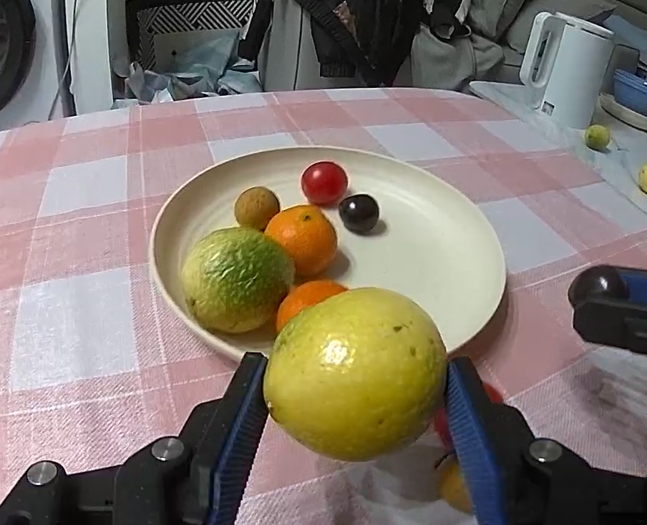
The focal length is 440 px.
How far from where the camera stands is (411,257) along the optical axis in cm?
26.2

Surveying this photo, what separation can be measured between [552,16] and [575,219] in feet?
1.928

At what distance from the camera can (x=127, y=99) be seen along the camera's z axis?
3.818 ft

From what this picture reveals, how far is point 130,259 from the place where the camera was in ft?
0.811

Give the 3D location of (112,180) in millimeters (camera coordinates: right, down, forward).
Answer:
(-166, -62, 311)

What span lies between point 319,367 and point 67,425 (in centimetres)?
13.9

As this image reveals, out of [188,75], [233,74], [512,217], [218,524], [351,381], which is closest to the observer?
[218,524]

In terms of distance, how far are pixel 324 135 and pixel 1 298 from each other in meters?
0.300

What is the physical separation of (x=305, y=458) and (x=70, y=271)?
0.176 metres

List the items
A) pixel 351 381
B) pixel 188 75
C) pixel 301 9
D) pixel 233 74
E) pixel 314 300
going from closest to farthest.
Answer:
pixel 351 381
pixel 314 300
pixel 301 9
pixel 188 75
pixel 233 74

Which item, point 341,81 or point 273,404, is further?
point 341,81

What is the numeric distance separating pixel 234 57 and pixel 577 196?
150.1cm

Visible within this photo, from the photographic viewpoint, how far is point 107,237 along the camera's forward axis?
260mm

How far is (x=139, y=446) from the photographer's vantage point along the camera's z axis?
161 millimetres

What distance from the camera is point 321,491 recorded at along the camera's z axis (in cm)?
15.5

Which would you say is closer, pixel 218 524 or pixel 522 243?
pixel 218 524

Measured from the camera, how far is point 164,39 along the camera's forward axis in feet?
4.823

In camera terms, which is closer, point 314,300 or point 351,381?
point 351,381

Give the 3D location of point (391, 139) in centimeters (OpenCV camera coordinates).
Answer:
(6.3, -11.6, 40.0)

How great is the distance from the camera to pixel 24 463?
143 mm

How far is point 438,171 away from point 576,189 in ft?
0.467

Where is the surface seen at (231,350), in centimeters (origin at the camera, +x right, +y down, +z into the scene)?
(-3.7, 3.5, 17.2)

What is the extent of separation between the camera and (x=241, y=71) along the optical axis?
1531 mm
